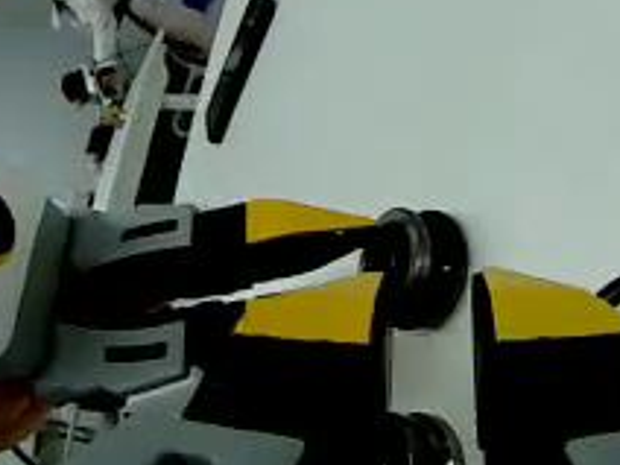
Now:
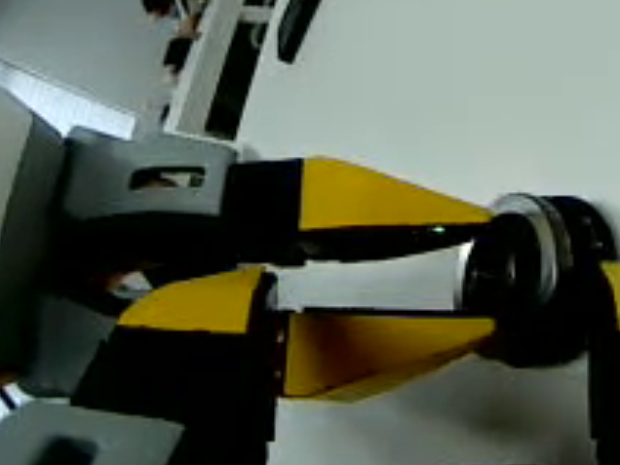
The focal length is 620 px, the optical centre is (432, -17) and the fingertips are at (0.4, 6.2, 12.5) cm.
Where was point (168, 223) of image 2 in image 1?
[153, 262]
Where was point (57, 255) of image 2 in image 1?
[63, 297]
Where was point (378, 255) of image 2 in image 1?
[303, 269]
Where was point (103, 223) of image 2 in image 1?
[101, 270]
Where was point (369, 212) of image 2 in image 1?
[298, 231]
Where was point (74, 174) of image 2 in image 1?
[78, 233]
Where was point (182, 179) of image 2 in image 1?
[161, 230]
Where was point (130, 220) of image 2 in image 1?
[123, 265]
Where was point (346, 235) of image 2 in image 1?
[276, 244]
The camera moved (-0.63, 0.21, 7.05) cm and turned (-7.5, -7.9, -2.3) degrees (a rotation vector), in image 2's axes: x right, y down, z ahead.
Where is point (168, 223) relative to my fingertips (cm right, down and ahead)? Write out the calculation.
Match in image 1: (153, 262)
Lens distortion: too large to triangulate
Estimated depth: about 14.6 cm
Right of the camera: about -7.1 cm
Down from the camera: about 6.4 cm
Offset = (right, down, depth) - fingertips = (-7.1, 6.4, 14.6) - (0.4, 6.2, 12.5) = (-7.5, 0.2, 2.1) cm
Between the fingers? no
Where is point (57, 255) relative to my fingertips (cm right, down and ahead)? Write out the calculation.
Match in image 1: (63, 297)
Lens distortion: too large to triangulate
Estimated depth: about 14.5 cm
Right of the camera: about -11.1 cm
Down from the camera: about 8.0 cm
Offset = (right, down, depth) - fingertips = (-11.1, 8.0, 14.5) - (0.4, 6.2, 12.5) = (-11.5, 1.8, 2.0) cm
Between the fingers? no
